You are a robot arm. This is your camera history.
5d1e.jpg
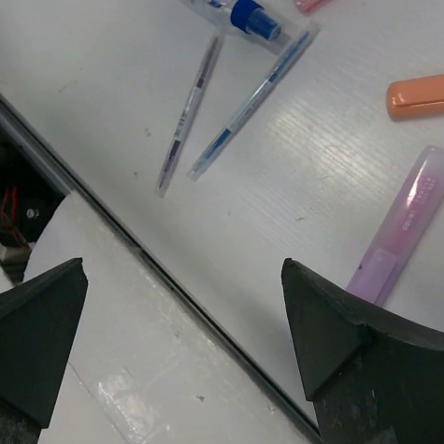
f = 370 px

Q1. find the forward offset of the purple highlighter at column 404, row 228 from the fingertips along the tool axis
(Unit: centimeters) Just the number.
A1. 6.7

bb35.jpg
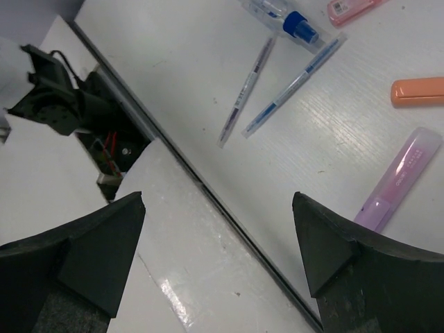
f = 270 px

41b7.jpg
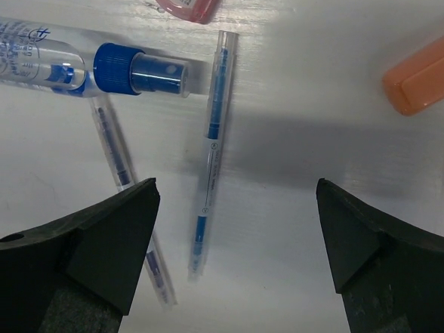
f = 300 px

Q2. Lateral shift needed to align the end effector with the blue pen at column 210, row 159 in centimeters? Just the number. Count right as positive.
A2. -1.6

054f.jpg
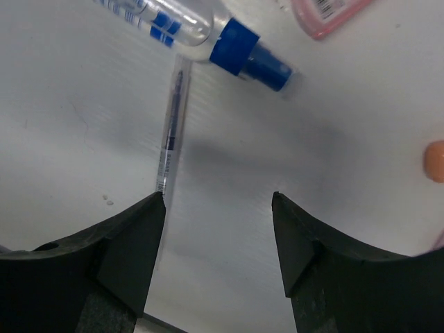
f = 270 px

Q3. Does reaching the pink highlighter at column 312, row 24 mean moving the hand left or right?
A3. right

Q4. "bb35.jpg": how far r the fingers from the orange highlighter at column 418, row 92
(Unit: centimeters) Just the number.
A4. 21.2

